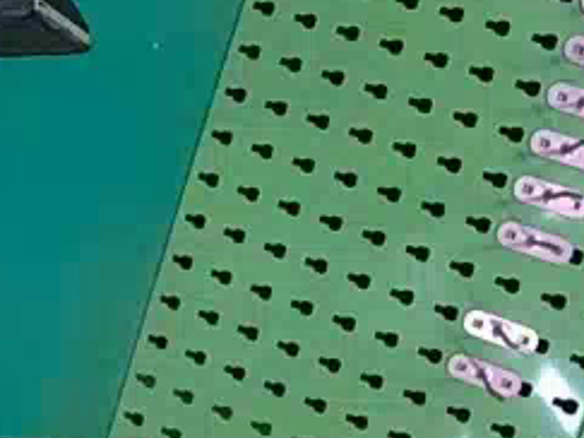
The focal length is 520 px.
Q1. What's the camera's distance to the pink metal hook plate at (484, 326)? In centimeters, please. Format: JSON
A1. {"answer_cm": 67.6}

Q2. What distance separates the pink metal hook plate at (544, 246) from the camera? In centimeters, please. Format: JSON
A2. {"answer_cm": 65.8}

